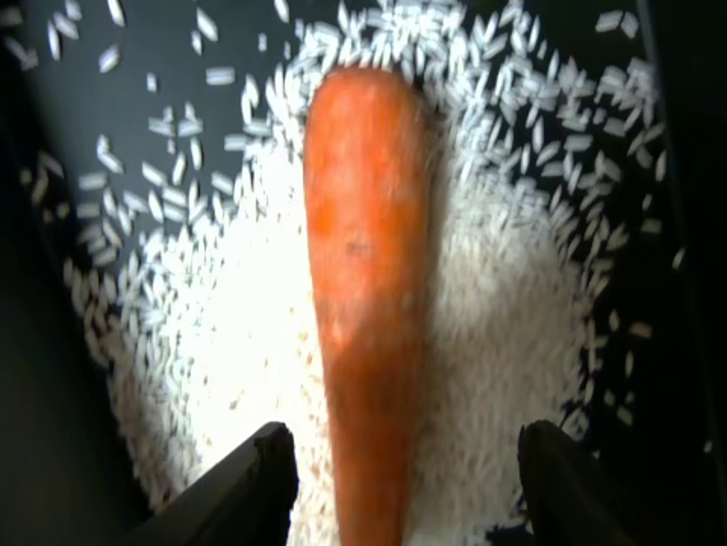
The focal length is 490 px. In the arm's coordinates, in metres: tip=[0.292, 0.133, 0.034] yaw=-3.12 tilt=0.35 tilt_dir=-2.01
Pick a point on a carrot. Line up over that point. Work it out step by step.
Carrot: pixel (367, 181)
Going straight down, the gripper lands at: (385, 405)
Gap right in the image: about -0.004 m
Gap up in the image: about 0.052 m
Image right, in the arm's axes = (cos(yaw), sin(yaw)) = (cos(-3.12), sin(-3.12)) = (-1.000, -0.022)
Image up, in the arm's axes = (-sin(yaw), cos(yaw)) = (0.022, -1.000)
Move = gap right * image right + gap up * image up = -0.004 * (-1.000, -0.022) + 0.052 * (0.022, -1.000) = (0.005, -0.052) m
Target = tip + move = (0.292, 0.133) + (0.005, -0.052) = (0.297, 0.081) m
Length of the move = sqrt(0.005^2 + (-0.052)^2) = 0.052 m
Already lined up (within 0.02 m)? 0.052 >= 0.02, so no
